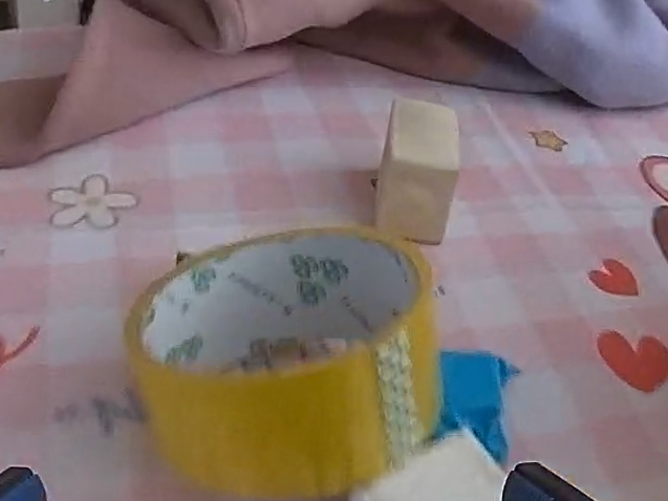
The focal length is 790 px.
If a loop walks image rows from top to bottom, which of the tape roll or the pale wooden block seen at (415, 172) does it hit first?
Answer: the pale wooden block
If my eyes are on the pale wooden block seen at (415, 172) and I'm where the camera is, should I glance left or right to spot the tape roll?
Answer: left
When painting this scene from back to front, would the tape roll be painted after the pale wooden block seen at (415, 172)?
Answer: yes
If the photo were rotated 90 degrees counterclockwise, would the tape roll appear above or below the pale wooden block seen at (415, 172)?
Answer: below
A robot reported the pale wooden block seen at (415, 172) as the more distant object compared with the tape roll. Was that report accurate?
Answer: yes
